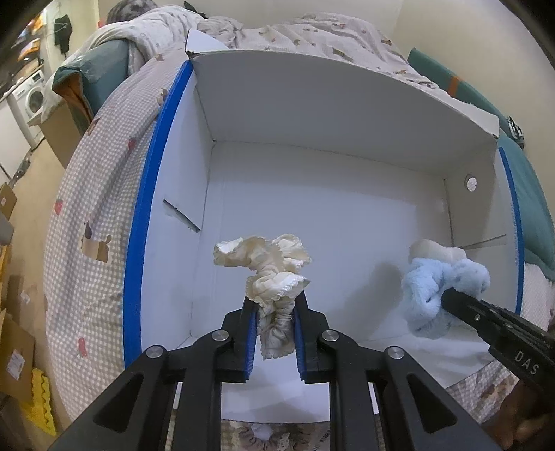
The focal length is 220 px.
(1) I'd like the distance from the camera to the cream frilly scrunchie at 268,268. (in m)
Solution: 0.098 m
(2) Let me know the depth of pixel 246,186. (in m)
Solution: 0.226 m
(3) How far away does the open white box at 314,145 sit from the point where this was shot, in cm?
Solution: 23.4 cm
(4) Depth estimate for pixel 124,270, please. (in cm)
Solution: 19.9 cm
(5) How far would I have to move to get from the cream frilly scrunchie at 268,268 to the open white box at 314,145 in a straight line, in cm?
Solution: 18.2 cm
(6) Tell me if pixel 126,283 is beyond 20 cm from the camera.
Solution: No
